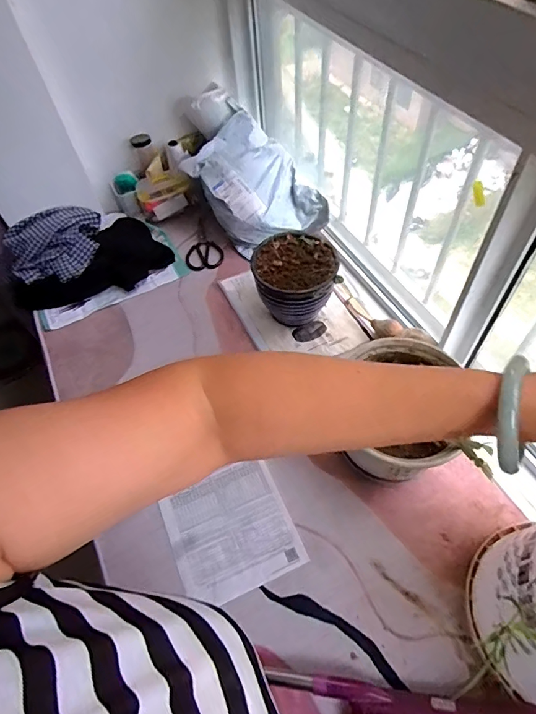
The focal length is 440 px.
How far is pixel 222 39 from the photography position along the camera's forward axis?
3.554ft

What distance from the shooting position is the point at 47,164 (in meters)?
1.082

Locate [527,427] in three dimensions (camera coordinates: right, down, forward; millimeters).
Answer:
(157, 43, 266)

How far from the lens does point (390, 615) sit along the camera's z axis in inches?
27.08

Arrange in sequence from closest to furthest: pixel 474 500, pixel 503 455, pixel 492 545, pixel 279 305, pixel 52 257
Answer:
pixel 503 455 < pixel 492 545 < pixel 474 500 < pixel 279 305 < pixel 52 257

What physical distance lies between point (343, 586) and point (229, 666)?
49.7 cm

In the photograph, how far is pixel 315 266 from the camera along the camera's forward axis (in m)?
0.905

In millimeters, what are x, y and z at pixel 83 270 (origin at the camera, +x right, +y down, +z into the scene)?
(-466, -219, 1100)

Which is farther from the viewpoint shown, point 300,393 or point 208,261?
point 208,261

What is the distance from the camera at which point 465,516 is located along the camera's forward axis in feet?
2.520

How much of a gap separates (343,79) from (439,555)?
1.053 m

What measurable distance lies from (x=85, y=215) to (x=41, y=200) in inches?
6.89

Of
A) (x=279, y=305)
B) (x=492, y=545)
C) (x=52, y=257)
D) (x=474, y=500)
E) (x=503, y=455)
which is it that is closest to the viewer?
(x=503, y=455)

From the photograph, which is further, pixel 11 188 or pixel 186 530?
pixel 11 188

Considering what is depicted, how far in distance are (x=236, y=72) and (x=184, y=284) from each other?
1.882 feet

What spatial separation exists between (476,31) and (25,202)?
1.227m

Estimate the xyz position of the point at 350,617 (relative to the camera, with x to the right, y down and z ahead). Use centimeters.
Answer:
(12.9, 40.6, 68.1)

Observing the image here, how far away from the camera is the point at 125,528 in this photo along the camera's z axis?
0.766m

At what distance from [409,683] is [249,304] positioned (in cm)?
80.3

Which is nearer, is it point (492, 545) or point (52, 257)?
point (492, 545)

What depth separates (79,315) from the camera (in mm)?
1079

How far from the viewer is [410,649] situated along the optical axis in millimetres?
666

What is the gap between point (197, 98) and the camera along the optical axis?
1124 millimetres
